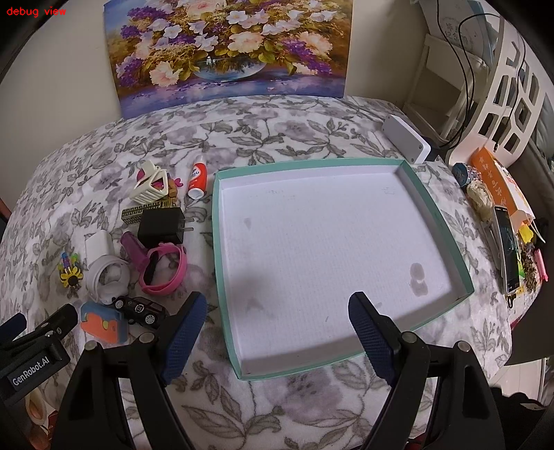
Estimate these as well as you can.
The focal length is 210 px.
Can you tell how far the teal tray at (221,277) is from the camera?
7.5 in.
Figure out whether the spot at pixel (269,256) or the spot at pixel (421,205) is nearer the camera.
The spot at pixel (269,256).
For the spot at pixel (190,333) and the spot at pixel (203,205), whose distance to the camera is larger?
The spot at pixel (203,205).
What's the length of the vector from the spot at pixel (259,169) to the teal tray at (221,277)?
5.7 in.
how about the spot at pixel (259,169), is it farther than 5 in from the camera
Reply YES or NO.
YES.
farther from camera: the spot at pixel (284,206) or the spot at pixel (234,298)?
The spot at pixel (284,206).
